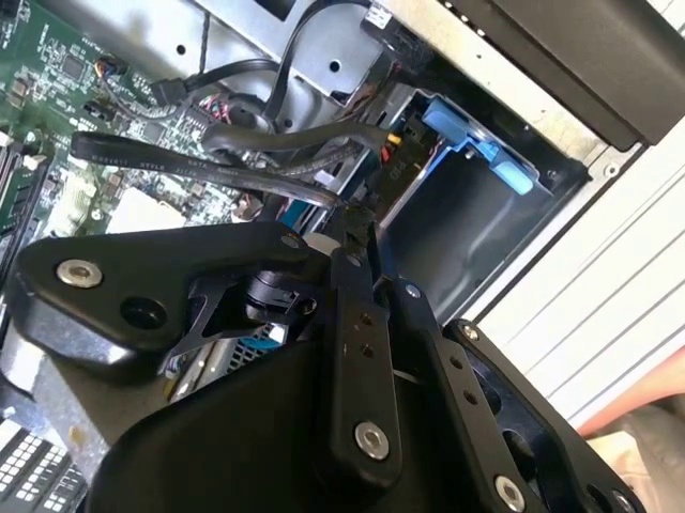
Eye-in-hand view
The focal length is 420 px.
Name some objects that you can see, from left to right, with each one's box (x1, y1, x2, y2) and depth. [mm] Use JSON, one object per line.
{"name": "green circuit board", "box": [0, 1, 237, 237], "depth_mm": 272}
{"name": "blue plastic drive bracket", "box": [423, 98, 538, 196], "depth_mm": 149}

